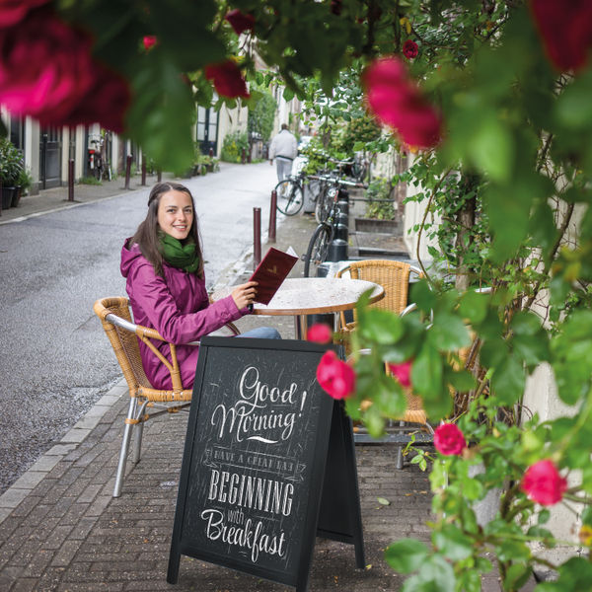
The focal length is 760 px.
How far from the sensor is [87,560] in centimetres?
331

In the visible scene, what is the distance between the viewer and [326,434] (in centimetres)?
294

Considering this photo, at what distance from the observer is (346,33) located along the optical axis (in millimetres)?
1203

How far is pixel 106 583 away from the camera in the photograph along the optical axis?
124 inches

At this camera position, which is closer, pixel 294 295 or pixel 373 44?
pixel 373 44

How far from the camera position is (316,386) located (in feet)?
9.83

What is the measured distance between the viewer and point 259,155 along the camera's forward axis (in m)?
49.9

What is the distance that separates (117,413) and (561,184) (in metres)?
3.35

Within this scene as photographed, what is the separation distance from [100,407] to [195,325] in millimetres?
2004

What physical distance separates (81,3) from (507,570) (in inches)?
53.3

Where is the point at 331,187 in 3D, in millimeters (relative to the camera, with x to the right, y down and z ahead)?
(626, -1932, 13602)

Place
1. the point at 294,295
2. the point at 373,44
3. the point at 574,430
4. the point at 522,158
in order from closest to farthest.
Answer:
the point at 522,158, the point at 574,430, the point at 373,44, the point at 294,295

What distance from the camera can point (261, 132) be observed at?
168ft

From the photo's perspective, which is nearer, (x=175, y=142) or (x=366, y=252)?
(x=175, y=142)

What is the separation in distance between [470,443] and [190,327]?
1.42 metres

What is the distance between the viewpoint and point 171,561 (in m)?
3.13

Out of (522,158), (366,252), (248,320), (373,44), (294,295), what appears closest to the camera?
(522,158)

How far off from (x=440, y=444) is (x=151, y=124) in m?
1.18

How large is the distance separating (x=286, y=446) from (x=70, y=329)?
478cm

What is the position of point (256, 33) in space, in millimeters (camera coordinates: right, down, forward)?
(-63, -412, 1191)

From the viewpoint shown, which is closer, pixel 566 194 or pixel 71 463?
pixel 566 194

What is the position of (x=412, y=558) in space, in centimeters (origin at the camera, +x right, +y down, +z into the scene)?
(19, 42, 123)

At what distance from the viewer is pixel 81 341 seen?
6934mm
